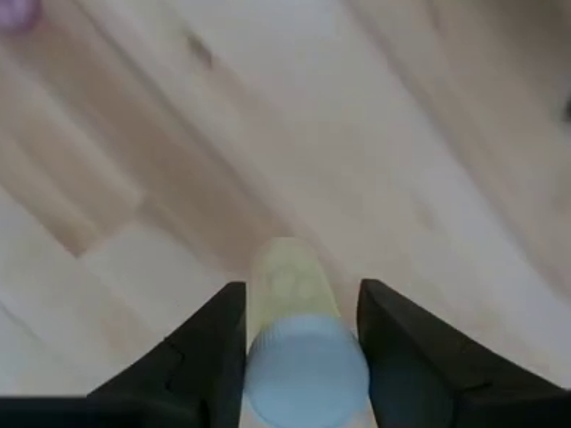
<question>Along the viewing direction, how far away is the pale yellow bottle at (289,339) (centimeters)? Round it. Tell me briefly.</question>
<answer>The camera is 9 centimetres from the pale yellow bottle at (289,339).</answer>
